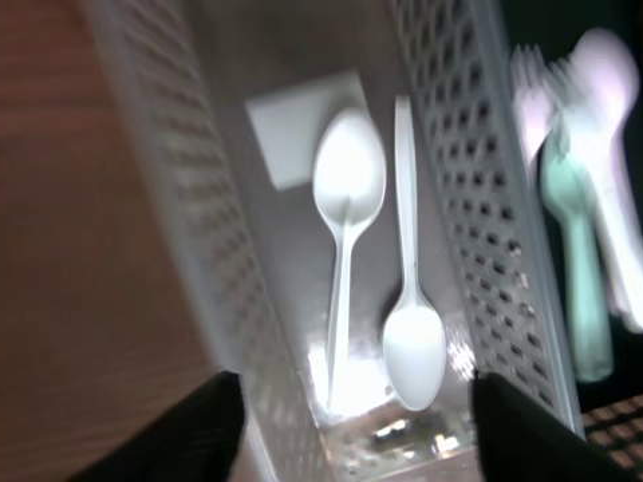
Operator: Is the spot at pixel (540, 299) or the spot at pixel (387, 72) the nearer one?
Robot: spot at pixel (540, 299)
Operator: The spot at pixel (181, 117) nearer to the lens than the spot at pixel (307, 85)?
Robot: yes
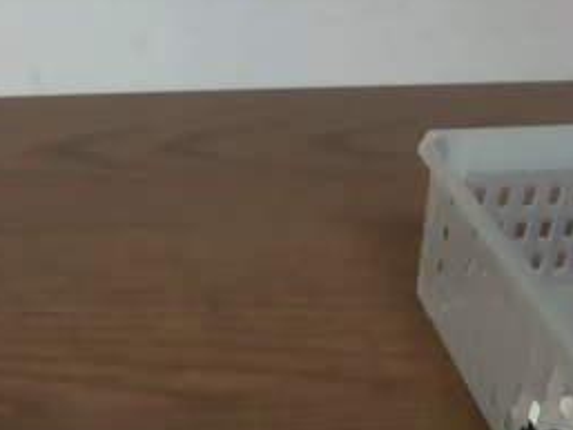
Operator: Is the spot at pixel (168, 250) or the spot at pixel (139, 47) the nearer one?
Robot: spot at pixel (168, 250)
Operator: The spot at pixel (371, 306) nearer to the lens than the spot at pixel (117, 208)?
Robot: yes
